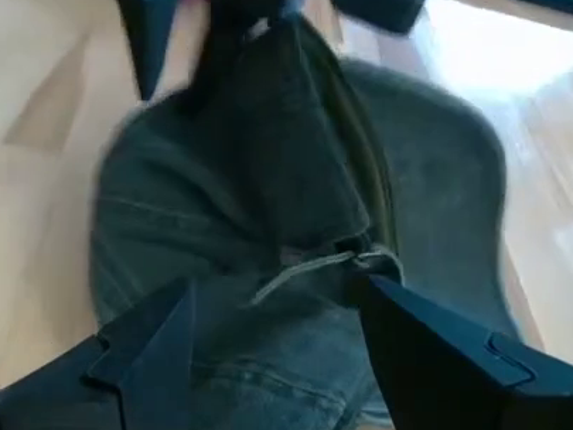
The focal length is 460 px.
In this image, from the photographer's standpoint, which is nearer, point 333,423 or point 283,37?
point 333,423

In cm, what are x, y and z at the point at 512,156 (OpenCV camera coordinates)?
(16.8, -4.4, 36.2)

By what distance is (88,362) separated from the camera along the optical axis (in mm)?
62

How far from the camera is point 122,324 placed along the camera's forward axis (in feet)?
0.246

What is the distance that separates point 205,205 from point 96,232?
54 millimetres

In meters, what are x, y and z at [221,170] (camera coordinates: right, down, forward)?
(-0.034, -0.023, 0.232)

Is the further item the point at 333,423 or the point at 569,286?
the point at 569,286

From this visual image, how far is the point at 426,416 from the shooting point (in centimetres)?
8.0

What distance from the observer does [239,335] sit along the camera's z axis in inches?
7.60

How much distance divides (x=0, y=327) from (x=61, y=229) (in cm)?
5.2

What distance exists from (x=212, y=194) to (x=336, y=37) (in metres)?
0.225

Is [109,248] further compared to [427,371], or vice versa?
[109,248]

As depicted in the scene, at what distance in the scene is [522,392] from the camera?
62 mm

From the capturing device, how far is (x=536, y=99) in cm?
42.6

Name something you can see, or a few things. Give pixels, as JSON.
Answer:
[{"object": "brim", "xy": [446, 159]}]

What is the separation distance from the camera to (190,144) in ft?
0.772

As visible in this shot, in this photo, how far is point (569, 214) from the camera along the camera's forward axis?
341mm

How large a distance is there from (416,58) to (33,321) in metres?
0.360
